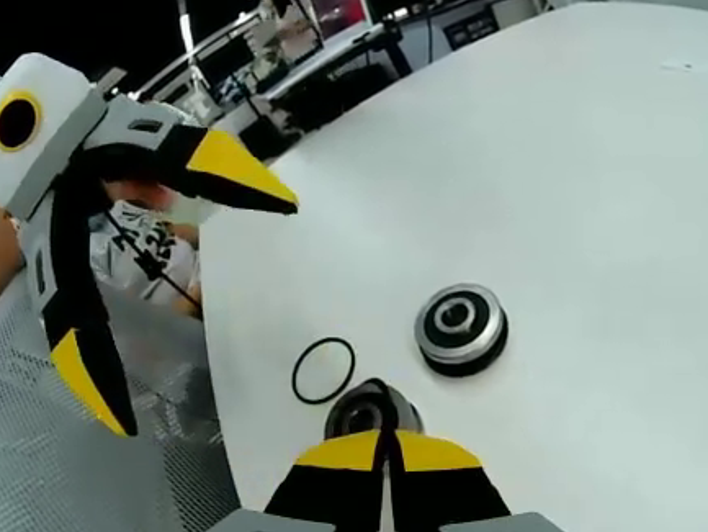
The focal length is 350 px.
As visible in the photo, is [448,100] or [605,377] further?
[448,100]

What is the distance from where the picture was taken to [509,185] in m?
0.23

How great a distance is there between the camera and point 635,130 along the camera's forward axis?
7.69 inches

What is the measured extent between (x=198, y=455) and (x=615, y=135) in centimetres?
39.6

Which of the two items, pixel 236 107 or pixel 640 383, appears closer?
pixel 640 383

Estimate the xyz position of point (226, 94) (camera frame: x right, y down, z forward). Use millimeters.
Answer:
(-1511, -1952, 3454)

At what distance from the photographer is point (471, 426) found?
0.13 metres

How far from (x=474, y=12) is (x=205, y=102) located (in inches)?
152.12

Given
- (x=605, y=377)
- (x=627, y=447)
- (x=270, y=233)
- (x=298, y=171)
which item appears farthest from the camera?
(x=298, y=171)

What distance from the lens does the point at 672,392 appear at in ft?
0.28

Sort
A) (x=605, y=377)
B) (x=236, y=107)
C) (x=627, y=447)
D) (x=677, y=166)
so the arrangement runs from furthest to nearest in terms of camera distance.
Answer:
(x=236, y=107) → (x=677, y=166) → (x=605, y=377) → (x=627, y=447)

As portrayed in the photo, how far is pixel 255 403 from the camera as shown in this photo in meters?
0.20

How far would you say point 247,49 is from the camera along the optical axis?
302.7cm

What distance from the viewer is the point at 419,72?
0.59 meters

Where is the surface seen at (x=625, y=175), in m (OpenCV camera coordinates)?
(0.179, -0.060, 0.173)

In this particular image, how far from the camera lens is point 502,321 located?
14.2 centimetres

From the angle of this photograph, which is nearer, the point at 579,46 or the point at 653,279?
the point at 653,279

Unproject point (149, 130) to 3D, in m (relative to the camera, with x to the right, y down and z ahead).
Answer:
(-0.095, -0.061, 0.130)

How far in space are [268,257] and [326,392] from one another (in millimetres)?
176

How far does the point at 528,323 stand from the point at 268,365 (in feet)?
0.53

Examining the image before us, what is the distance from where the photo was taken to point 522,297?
16.1 cm

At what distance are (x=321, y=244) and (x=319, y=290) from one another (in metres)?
0.06

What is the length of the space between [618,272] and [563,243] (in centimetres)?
3.9
